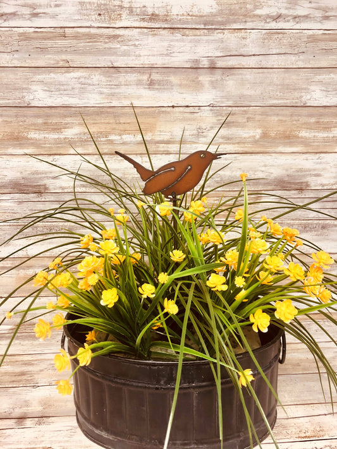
[INFO] the bucket rim at (x=175, y=362) end-to-end length (m): 0.258
[INFO] the bucket rim at (x=175, y=362) depth estimate (m): 0.818
